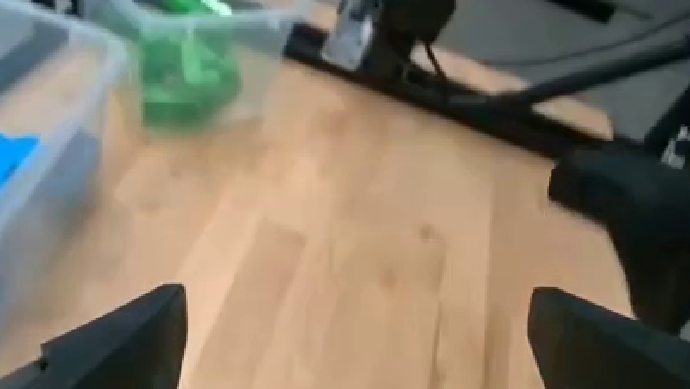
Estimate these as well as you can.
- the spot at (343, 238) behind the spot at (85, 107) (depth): 0.199 meters
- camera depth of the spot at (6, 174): 0.429 meters
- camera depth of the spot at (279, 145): 0.639 meters
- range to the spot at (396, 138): 0.717 meters
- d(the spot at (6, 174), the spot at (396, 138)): 0.446 meters
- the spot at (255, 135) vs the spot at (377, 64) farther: the spot at (377, 64)
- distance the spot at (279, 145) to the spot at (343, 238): 0.143 meters
